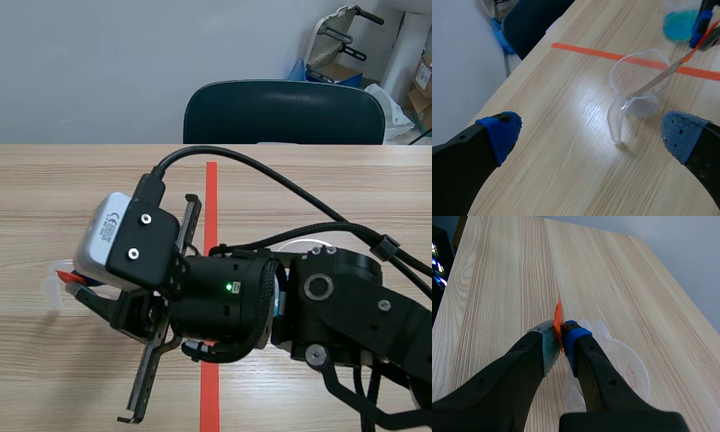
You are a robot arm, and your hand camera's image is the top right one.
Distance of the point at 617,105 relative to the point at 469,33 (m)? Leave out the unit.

1.466

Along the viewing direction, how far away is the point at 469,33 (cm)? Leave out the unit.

130.8

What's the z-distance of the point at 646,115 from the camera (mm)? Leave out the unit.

327

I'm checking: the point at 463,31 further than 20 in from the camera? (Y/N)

Y.

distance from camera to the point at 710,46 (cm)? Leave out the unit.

17.7

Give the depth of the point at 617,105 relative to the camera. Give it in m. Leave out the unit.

0.281

